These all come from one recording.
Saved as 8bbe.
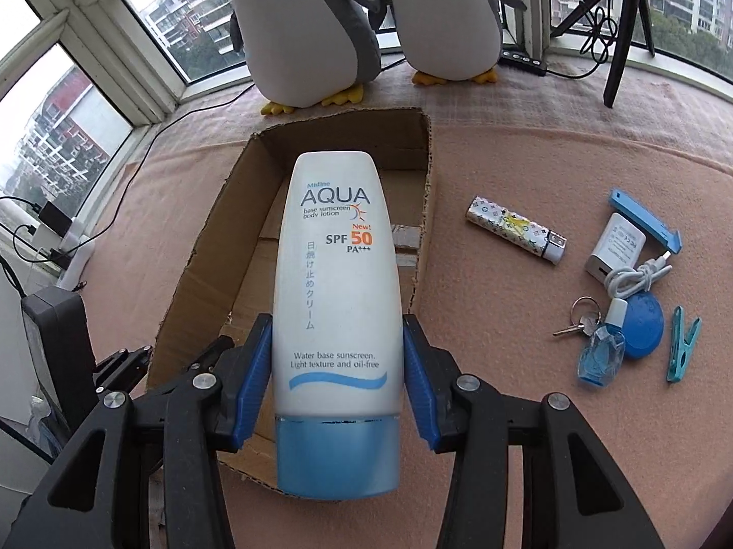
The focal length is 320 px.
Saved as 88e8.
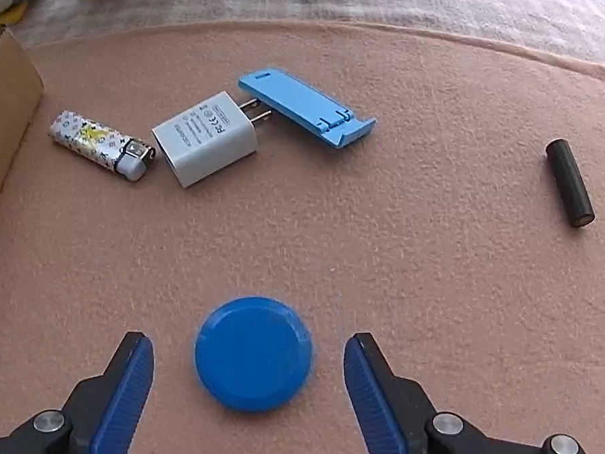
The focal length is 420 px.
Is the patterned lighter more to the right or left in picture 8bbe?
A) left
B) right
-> B
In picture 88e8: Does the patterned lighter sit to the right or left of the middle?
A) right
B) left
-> B
